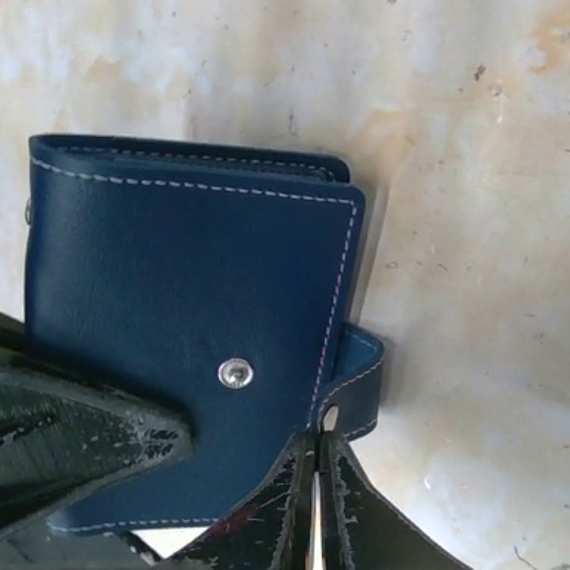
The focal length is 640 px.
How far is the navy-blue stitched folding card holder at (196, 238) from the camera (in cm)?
15.2
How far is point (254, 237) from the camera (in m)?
0.146
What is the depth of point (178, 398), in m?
0.162
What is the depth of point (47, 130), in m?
0.241
